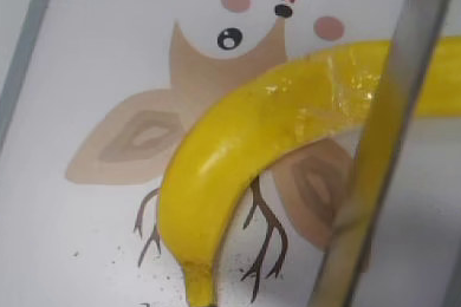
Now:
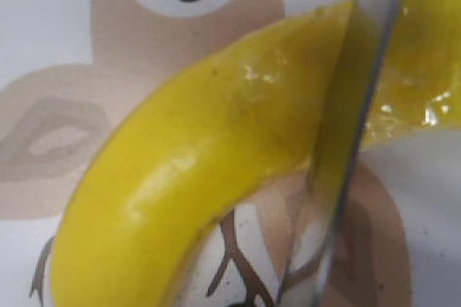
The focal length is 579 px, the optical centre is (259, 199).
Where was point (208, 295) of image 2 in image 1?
[244, 228]
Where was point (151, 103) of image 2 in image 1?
[214, 111]
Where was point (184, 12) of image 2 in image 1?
[226, 56]
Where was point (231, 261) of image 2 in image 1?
[257, 206]
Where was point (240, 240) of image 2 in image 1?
[263, 193]
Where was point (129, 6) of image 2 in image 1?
[192, 53]
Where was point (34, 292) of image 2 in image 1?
[136, 229]
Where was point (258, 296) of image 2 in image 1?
[275, 228]
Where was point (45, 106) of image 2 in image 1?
[142, 115]
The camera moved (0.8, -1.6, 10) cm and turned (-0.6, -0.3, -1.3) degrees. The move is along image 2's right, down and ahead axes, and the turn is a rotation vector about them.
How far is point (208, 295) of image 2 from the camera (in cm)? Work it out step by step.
In image 1: (244, 228)
Lens distortion: small
With the camera's turn undone = (244, 228) rotated by (0.6, 0.3, 1.3) degrees = (246, 222)
Shift in y = 222 − 295 = -73 px
Pixels from centre = 222 − 199 = 23 px
Depth = (focal length × move down − pixels from centre × move ahead) / shift = (579 × (-1.6) − 23 × 10) / (-73) = (-926.4 − 230) / (-73) = -1156.4 / (-73) = 15.8 cm
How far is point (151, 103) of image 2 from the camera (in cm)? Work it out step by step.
In image 1: (214, 111)
Lens distortion: small
With the camera's turn undone = (214, 111) rotated by (0.6, 0.3, 1.3) degrees = (219, 104)
Shift in x = 219 − 151 = 68 px
Pixels from centre = 219 − 259 = -40 px
Depth = (focal length × move right − pixels from centre × move ahead) / shift = (579 × 0.8 − (-40) × 10) / 68 = (463.2 − (-400)) / 68 = 863.2 / 68 = 12.7 cm
